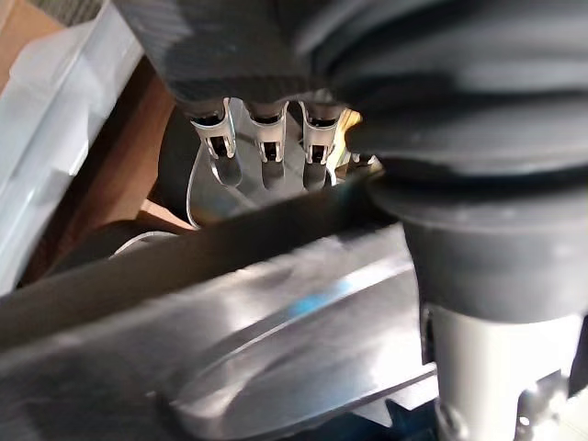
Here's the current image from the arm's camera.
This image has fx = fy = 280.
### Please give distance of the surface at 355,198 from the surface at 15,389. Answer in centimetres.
11 centimetres

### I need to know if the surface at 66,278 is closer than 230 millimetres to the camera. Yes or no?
Yes

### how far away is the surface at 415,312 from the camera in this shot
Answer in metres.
0.12 metres

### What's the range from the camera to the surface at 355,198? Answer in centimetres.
9 centimetres

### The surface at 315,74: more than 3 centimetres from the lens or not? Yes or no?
Yes

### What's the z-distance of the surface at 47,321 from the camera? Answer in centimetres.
10 centimetres

